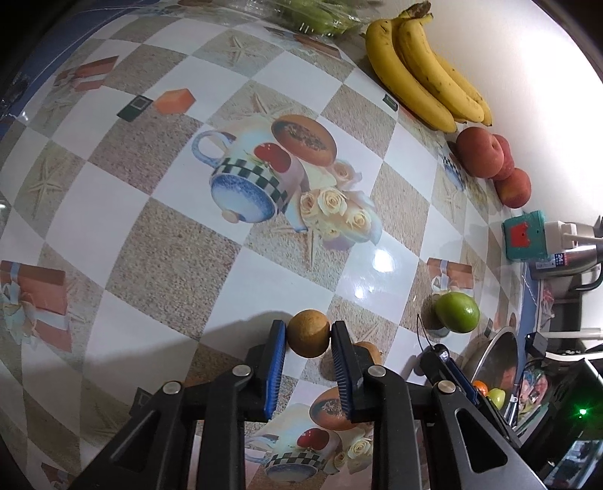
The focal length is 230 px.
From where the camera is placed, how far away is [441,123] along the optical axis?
0.215 meters

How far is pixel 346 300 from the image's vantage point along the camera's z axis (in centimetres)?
15.1

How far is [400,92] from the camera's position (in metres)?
0.206

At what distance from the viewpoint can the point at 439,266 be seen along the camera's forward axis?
0.194 meters

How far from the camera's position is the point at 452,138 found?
0.840ft

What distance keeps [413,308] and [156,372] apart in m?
0.194

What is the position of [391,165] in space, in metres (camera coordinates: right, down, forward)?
(0.079, -0.072, 0.188)

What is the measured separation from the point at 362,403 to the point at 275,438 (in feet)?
0.332

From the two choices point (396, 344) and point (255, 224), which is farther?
point (396, 344)

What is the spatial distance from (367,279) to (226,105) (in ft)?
0.537

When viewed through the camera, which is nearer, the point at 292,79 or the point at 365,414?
the point at 365,414

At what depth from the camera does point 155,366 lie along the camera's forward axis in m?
0.100

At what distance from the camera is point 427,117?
0.708ft

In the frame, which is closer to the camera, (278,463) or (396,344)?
(278,463)

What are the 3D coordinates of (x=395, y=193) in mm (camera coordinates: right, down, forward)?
(80, -45, 185)

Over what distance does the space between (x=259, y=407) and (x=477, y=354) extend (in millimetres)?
267

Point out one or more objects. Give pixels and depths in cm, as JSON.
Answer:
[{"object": "small round brown fruit", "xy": [308, 332], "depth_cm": 11.1}]

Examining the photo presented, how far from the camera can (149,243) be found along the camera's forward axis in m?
0.112
